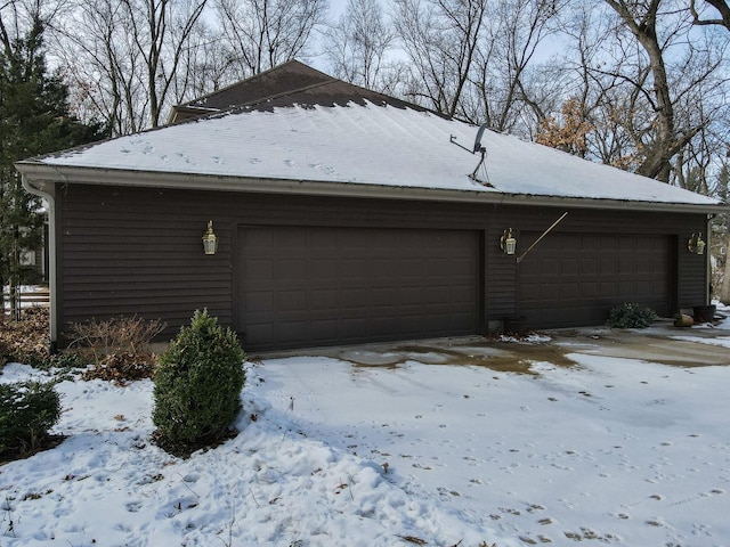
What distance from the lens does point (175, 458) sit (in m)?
3.70

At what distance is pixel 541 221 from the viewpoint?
32.6 feet

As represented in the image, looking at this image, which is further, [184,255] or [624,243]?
[624,243]

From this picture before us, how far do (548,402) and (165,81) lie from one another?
905 inches

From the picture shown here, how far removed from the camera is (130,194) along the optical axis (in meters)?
7.23

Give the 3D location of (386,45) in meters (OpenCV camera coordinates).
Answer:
(1.06, -11.53, 26.83)

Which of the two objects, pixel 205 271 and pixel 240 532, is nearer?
pixel 240 532

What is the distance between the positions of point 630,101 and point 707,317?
570 inches

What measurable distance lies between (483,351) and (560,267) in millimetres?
3263

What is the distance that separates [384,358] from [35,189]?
17.6 feet

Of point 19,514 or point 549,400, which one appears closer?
point 19,514

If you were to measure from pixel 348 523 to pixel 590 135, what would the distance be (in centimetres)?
2606

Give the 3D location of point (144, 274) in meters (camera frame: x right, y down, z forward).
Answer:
(-3.04, 0.01, 7.34)

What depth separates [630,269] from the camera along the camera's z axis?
11.1 m

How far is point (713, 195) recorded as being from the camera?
102 feet

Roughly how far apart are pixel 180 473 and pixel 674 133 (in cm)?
1881

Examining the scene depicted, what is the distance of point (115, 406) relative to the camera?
16.4 feet

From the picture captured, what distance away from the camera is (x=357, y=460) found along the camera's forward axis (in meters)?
3.49

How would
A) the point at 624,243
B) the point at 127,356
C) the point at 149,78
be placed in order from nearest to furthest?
1. the point at 127,356
2. the point at 624,243
3. the point at 149,78

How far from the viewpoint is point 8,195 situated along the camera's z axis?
1202 centimetres

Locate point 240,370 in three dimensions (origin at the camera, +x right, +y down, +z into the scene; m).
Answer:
(-0.97, 0.76, 4.15)

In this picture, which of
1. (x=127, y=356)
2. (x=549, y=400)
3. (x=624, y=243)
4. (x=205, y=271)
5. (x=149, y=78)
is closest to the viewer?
(x=549, y=400)

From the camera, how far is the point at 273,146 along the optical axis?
28.7 feet
